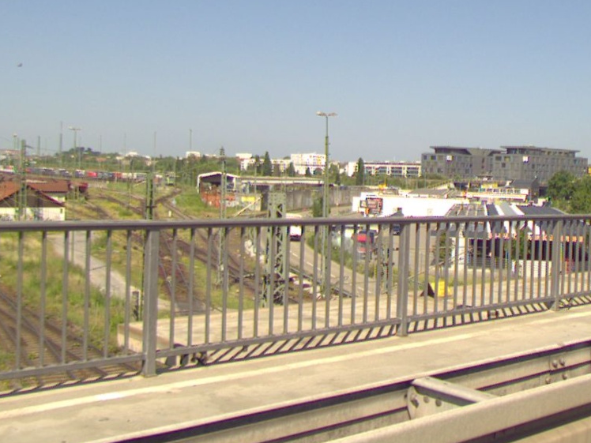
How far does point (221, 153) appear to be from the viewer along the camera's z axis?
6479 cm

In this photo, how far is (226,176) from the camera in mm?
64915

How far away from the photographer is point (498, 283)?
32.7 feet

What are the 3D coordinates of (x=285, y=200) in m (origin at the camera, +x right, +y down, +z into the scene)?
(-0.24, -0.61, 23.08)

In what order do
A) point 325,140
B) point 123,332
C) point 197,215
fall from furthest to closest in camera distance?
point 123,332, point 325,140, point 197,215

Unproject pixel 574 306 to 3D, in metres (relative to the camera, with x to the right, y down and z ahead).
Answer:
(3.03, 0.88, 8.32)

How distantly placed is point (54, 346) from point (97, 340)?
2260 mm

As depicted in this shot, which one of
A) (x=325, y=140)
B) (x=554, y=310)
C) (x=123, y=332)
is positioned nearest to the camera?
(x=554, y=310)

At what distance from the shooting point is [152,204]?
43655 mm

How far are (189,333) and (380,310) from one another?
4089 centimetres

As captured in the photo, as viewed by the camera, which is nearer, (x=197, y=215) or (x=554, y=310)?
(x=197, y=215)

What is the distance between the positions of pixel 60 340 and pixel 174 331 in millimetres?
6473

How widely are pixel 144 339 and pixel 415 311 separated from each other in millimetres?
37210

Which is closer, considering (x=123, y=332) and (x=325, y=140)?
(x=325, y=140)

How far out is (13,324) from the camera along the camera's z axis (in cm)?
5022

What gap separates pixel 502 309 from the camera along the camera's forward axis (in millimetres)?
7837

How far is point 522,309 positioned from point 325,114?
31338mm

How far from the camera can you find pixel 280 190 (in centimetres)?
2341

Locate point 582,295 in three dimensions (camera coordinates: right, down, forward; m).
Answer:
(3.41, 0.85, 9.09)

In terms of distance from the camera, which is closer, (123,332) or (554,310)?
(554,310)

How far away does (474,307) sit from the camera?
283 inches

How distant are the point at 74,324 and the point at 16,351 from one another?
6624mm

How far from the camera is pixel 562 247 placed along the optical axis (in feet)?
26.5
